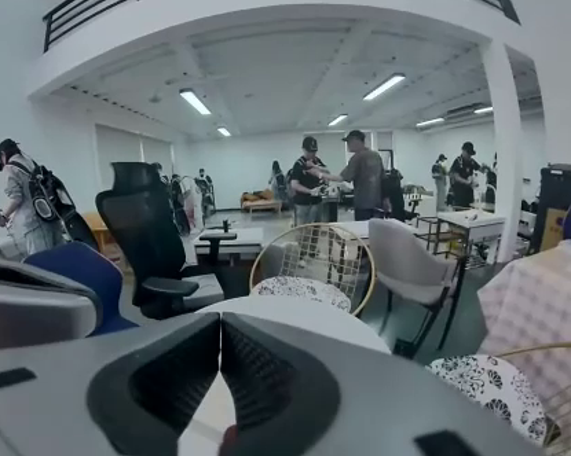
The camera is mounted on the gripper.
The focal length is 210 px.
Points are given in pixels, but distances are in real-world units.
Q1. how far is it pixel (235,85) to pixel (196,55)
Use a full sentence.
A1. A string stretched from pixel (235,85) to pixel (196,55) would measure 1.24 meters.

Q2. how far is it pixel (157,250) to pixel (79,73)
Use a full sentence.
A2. A string stretched from pixel (157,250) to pixel (79,73) would measure 2.22 meters.

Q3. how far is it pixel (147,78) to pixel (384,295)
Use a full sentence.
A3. A string stretched from pixel (147,78) to pixel (384,295) would measure 3.93 meters.

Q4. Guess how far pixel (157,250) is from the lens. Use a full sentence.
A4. Looking through the camera, pixel (157,250) is about 0.97 meters away.

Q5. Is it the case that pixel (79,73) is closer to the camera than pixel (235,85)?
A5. yep

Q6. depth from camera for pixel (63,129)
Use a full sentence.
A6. In this image, the depth of pixel (63,129) is roughly 1.62 meters.

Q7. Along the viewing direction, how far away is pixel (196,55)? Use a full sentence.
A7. Pixel (196,55) appears at a camera distance of 1.92 meters.

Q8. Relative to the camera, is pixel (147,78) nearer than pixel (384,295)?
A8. nope

